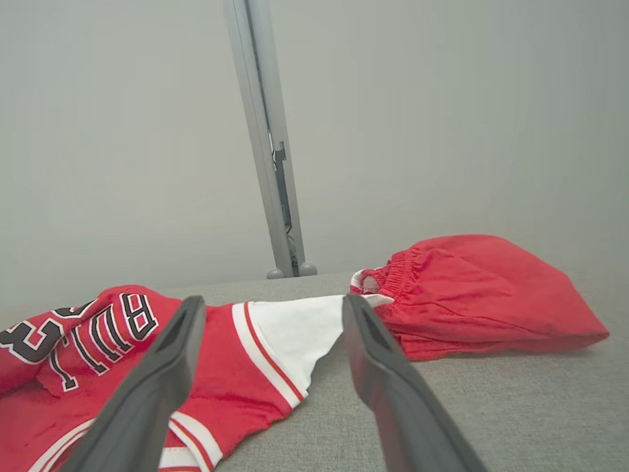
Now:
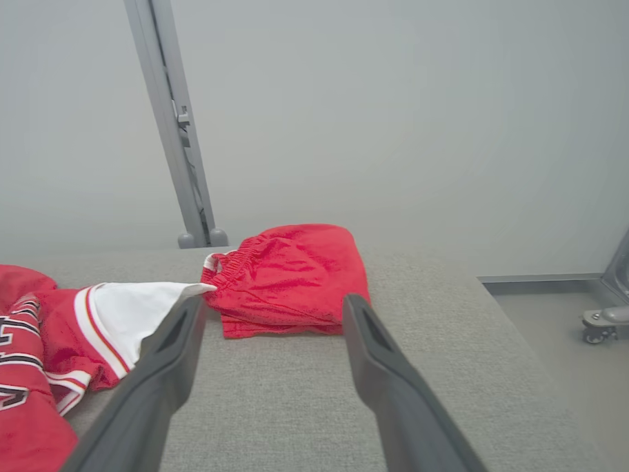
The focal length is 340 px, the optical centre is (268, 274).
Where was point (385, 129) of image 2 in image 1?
[490, 148]
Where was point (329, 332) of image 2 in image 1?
[539, 350]
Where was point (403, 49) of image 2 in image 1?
[508, 66]
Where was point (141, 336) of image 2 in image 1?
[313, 356]
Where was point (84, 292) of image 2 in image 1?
[240, 307]
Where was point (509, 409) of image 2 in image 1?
out of view
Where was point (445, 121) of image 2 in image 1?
[556, 136]
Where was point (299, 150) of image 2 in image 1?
[396, 176]
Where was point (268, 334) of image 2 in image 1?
[459, 354]
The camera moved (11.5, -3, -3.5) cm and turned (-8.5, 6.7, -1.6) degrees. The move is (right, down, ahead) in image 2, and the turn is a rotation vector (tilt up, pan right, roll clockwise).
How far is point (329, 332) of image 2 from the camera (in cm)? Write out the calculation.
Same point in image 1: (539, 350)
Lens distortion: too large to triangulate
Estimated depth ≈ 31.1 cm
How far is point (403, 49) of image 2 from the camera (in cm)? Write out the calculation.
Same point in image 1: (508, 66)
Lens distortion: too large to triangulate
Estimated depth ≈ 56.9 cm
